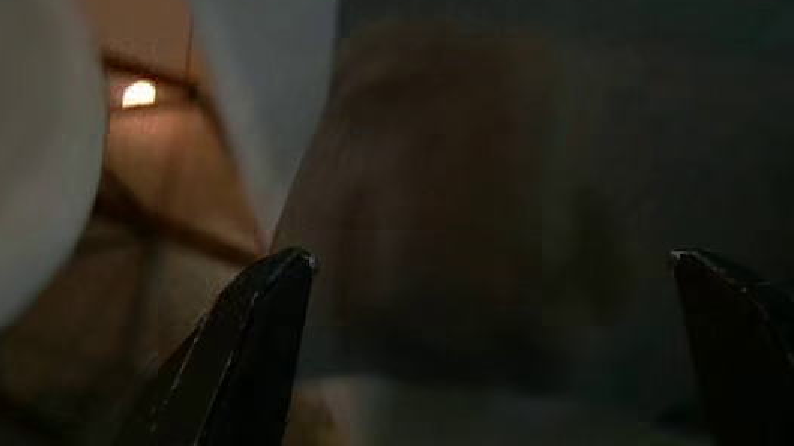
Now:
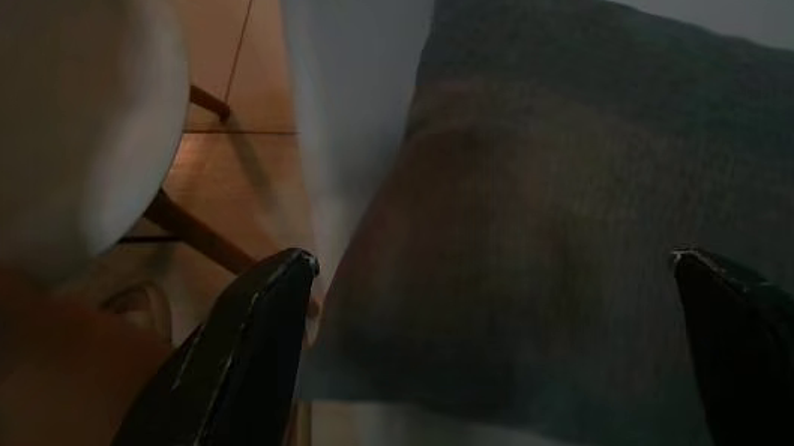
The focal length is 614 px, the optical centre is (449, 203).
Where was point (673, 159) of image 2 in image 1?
[612, 75]
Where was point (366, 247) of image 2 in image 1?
[299, 212]
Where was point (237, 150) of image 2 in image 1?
[206, 119]
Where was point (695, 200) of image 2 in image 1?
[639, 117]
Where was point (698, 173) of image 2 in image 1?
[641, 87]
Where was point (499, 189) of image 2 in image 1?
[426, 133]
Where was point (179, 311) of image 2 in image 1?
[171, 289]
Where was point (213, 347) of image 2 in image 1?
on the gripper
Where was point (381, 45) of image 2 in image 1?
out of view
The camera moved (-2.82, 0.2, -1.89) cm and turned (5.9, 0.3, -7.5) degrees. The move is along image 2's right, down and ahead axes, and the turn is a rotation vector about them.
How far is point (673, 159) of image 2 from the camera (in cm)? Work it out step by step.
Match in image 1: (612, 75)
Lens distortion: small
Corrected for the turn = (612, 75) rotated by (-5.9, -0.3, 7.5) degrees = (617, 161)
Shift in x = 617 − 673 = -56 px
Pixels from centre = 617 − 449 = 168 px
Depth = (focal length × move right − pixels from centre × move ahead) / shift = (614 × (-2.82) − 168 × (-1.89)) / (-56) = (-1731.48 − (-317.52)) / (-56) = -1413.96 / (-56) = 25.2 cm
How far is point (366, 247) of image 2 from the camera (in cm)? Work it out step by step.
Match in image 1: (299, 212)
Lens distortion: small
Corrected for the turn = (299, 212) rotated by (-5.9, -0.3, 7.5) degrees = (291, 255)
Shift in x = 291 − 366 = -75 px
Pixels from centre = 291 − 449 = -158 px
Depth = (focal length × move right − pixels from centre × move ahead) / shift = (614 × (-2.82) − (-158) × (-1.89)) / (-75) = (-1731.48 − 298.62) / (-75) = -2030.1 / (-75) = 27.1 cm
